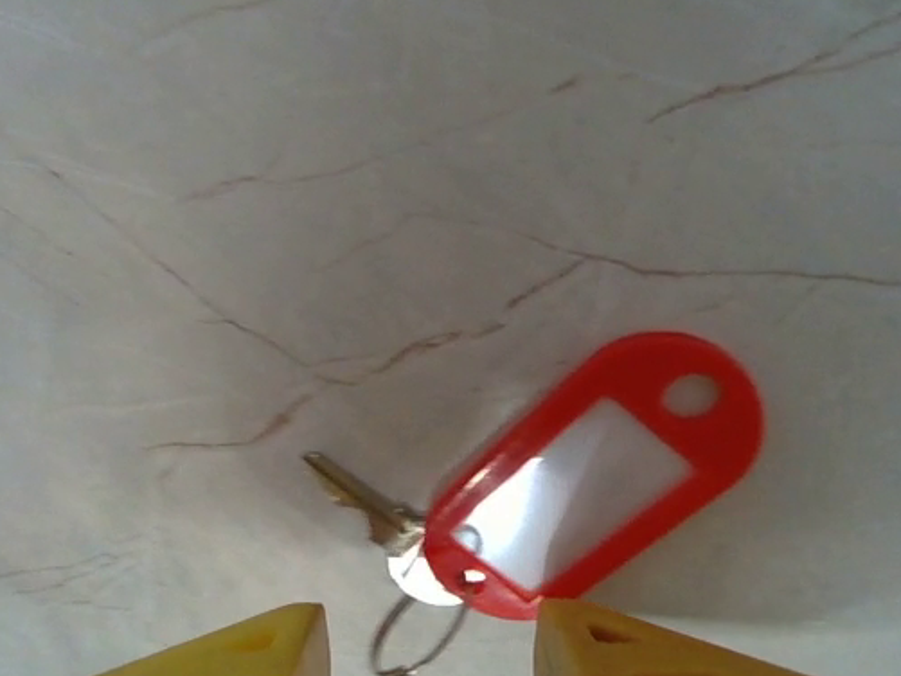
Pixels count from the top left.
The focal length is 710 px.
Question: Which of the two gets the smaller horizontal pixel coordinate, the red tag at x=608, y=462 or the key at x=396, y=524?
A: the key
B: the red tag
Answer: A

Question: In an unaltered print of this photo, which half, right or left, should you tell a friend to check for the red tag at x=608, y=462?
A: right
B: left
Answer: A

